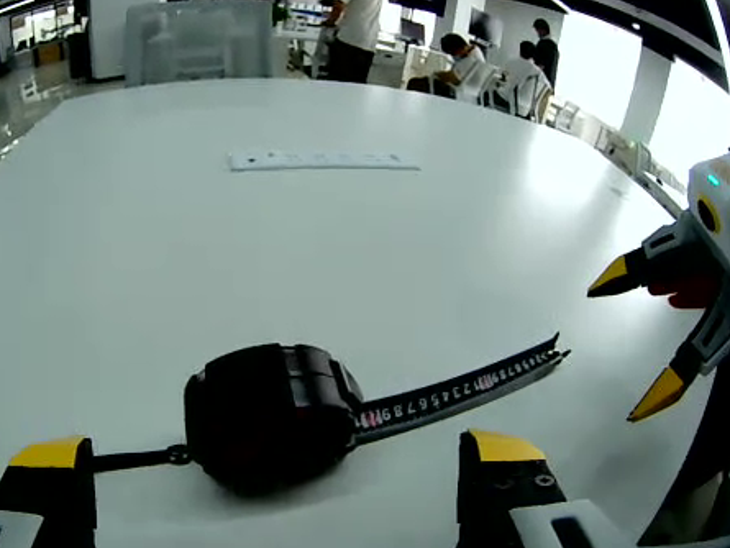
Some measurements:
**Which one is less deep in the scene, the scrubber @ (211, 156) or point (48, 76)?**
scrubber not visible

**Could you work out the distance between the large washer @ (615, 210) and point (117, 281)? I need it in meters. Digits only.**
large washer not found

**Which would the camera see as farther away: the black tape measure @ (273, 414) or point (51, 61)?**
point (51, 61)

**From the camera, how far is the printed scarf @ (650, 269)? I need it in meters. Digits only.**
no printed scarf in view

